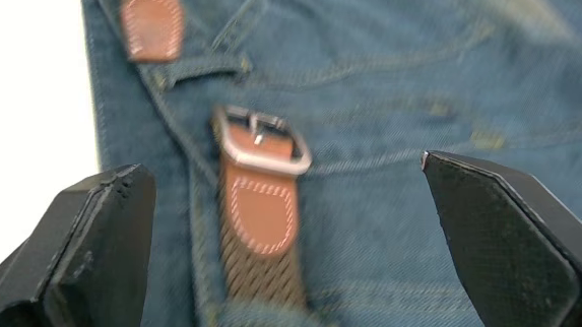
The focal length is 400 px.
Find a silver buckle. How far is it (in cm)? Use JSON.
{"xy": [294, 167], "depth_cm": 17.0}
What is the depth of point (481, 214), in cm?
7.8
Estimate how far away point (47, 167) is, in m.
0.19
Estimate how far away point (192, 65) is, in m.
0.22
